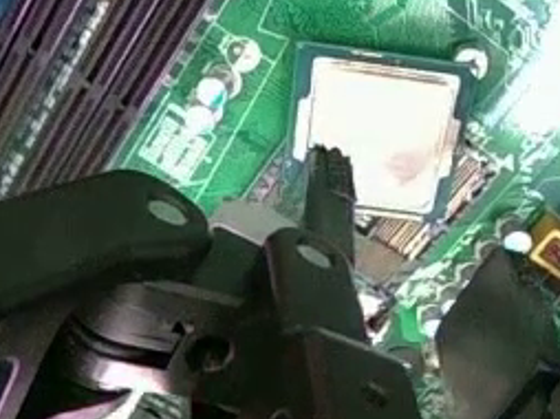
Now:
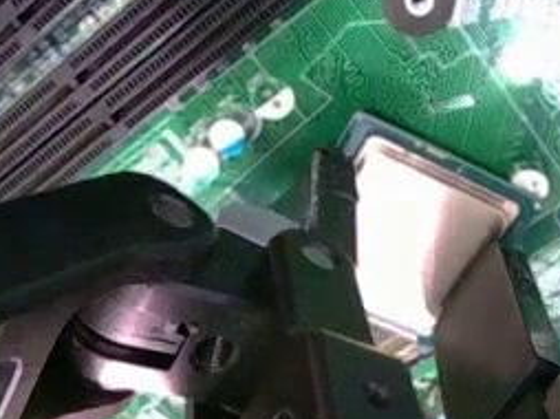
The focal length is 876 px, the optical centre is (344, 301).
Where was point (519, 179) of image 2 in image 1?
[459, 59]
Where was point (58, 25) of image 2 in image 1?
[63, 43]
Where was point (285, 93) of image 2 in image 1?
[250, 46]
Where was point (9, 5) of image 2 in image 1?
[22, 38]
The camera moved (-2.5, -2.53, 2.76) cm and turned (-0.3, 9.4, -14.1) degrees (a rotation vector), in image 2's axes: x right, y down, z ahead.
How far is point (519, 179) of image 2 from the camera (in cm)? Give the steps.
Same point in image 1: (459, 59)
Lens distortion: small
Without the rotation = (459, 59) rotated by (0.3, -9.4, 14.1) degrees = (371, 75)
Shift in x = 371 − 519 = -148 px
Pixels from centre = 371 − 344 = 27 px
Depth = (focal length × move right − pixels from centre × move ahead) / shift = (876 × (-2.5) − 27 × 2.76) / (-148) = (-2190 − 74.52) / (-148) = -2264.52 / (-148) = 15.3 cm
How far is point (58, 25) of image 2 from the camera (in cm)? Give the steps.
Same point in image 1: (63, 43)
Lens distortion: small
Without the rotation = (63, 43) rotated by (0.3, -9.4, 14.1) degrees = (-26, -61)
Shift in y = -61 − 25 = -86 px
Pixels from centre = -61 − 301 = -362 px
Depth = (focal length × move down − pixels from centre × move ahead) / shift = (876 × (-2.53) − (-362) × 2.76) / (-86) = (-2216.28 − (-999.12)) / (-86) = -1217.16 / (-86) = 14.2 cm
